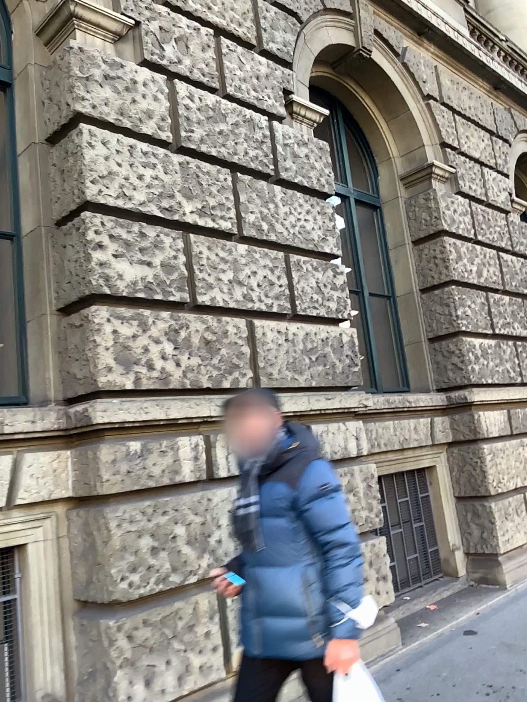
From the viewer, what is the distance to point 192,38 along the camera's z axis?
164 inches

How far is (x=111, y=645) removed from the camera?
9.90ft

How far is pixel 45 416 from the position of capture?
10.6ft

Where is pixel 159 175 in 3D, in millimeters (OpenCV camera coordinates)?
(-617, -1035, 3713)

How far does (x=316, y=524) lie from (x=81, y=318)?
1773 millimetres

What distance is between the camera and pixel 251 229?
4224mm

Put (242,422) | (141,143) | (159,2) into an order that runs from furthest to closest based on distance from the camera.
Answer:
1. (159,2)
2. (141,143)
3. (242,422)

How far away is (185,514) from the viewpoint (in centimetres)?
334

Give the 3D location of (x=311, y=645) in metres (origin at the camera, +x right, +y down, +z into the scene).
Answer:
(0.16, 1.02, 2.21)

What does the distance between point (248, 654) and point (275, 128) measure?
3609mm

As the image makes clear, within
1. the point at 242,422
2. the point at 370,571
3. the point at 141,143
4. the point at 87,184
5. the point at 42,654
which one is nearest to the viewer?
the point at 242,422

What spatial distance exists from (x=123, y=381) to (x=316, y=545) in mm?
1465

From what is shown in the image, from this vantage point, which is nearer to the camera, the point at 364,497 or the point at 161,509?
the point at 161,509

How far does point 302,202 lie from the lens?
186 inches

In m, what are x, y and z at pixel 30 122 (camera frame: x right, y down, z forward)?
(-1.37, -1.35, 3.69)

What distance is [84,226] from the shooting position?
11.0ft

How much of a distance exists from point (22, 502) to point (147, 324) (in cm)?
109

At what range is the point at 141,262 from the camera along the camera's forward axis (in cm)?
351

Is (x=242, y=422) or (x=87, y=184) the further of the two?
(x=87, y=184)

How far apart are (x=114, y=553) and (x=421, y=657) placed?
93.0 inches

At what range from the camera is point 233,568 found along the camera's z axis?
7.85ft

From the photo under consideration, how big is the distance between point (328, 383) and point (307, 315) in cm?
51
